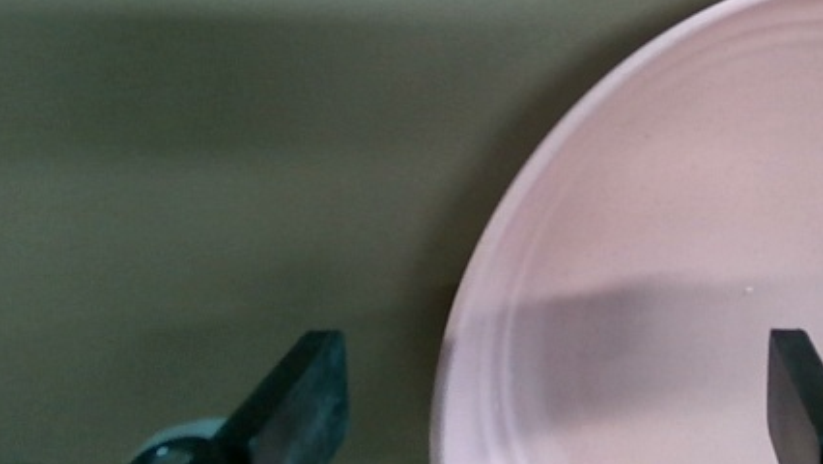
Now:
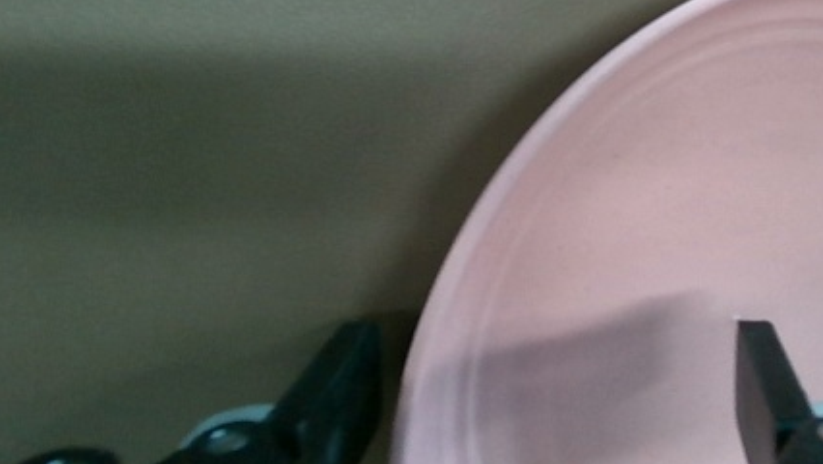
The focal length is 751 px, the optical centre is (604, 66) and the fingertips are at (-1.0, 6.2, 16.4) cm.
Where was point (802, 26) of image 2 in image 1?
out of view
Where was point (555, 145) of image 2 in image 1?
[592, 124]
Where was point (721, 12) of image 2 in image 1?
[752, 13]
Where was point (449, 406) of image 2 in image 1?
[487, 345]
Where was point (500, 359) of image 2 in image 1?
[534, 308]
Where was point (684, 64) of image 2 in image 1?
[715, 57]
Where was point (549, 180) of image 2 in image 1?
[586, 155]
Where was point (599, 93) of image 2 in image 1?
[634, 81]
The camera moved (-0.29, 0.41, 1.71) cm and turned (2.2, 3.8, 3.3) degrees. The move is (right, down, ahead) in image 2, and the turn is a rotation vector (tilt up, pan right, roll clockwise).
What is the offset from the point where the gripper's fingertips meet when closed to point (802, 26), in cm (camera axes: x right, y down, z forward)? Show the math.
In image 1: out of view, so can't triangulate
Depth by eye: about 17.4 cm
Right of the camera = (x - centre x) * depth / focal length = (802 - 604) * 17.4 / 751 = 4.6 cm
Down from the camera = (y - centre y) * depth / focal length = (26 - 66) * 17.4 / 751 = -0.9 cm
From the fingertips = (right, down, depth) - fingertips = (4.6, -0.9, 17.4) - (-1.0, 6.2, 16.4) = (5.6, -7.1, 1.0) cm
Between the fingers? no
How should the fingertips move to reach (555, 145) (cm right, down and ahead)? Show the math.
In image 1: (592, 124)
Lens distortion: small
Without the rotation = (592, 124) rotated by (-2.2, -3.8, -3.3) degrees = (546, 155)
Shift in y = 155 - 145 = 10 px
Pixels from centre = 155 - 66 = 89 px
Depth = (focal length * move down - pixels from centre * move ahead) / shift = (751 * 0.41 - 89 * 1.71) / 10 = (307.91 - 152.19) / 10 = 155.72 / 10 = 15.6 cm
Right of the camera = (x - centre x) * depth / focal length = (555 - 604) * 15.6 / 751 = -1.0 cm
Down from the camera = (y - centre y) * depth / focal length = (145 - 66) * 15.6 / 751 = 1.6 cm
From the fingertips = (right, down, depth) - fingertips = (-1.0, 1.6, 15.6) - (-1.0, 6.2, 16.4) = (0.0, -4.6, -0.8) cm
Between the fingers? no
